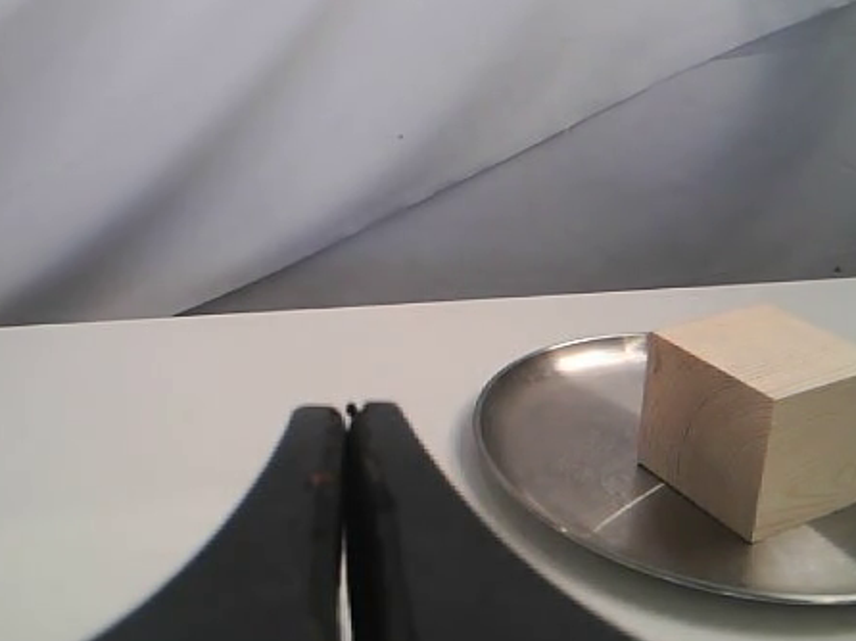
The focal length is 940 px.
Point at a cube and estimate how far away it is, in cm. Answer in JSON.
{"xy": [762, 413], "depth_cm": 33.6}
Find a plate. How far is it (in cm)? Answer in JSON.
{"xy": [553, 438], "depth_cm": 42.3}
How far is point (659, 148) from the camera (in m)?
0.75
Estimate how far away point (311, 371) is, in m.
0.50
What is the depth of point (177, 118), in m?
0.67
